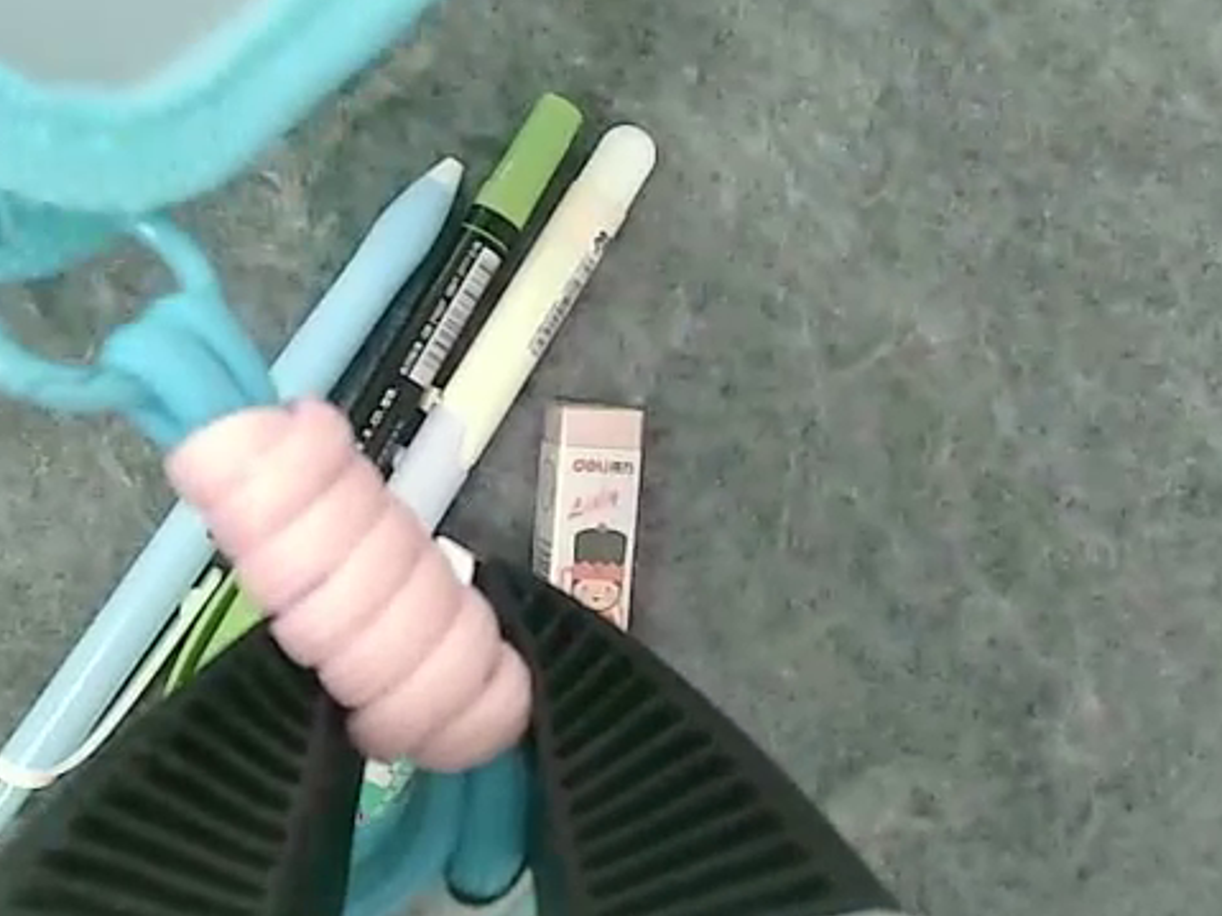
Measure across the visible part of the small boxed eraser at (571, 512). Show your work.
Real span ~ 1.9 cm
Edges: (537, 510), (636, 518)
Span in pixels = sqrt((636 - 537)**2 + (518 - 510)**2) = 99 px
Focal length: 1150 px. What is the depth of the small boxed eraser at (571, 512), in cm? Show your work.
Distance = focal length * real span / span in pixels = 1150 * 1.9 / 99 = 22.1 cm
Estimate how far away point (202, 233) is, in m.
0.21
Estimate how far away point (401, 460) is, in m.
0.21
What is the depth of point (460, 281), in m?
0.21
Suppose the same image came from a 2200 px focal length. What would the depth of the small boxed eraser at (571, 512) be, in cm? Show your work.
Distance = focal length * real span / span in pixels = 2200 * 1.9 / 99 = 42.2 cm
